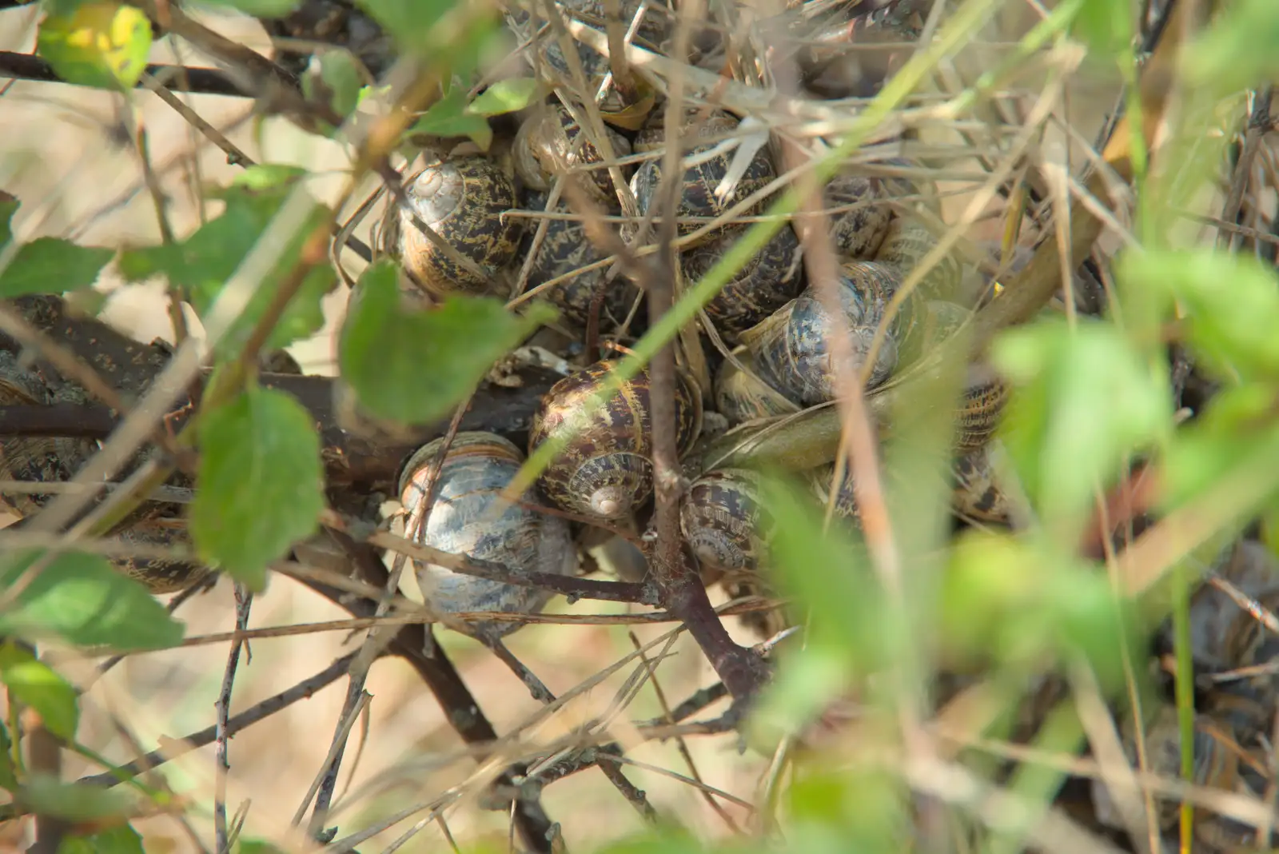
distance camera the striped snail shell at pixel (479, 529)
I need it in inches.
Around 8.3 inches.
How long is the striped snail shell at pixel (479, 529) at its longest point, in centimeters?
Roughly 3.1 centimeters at its longest.
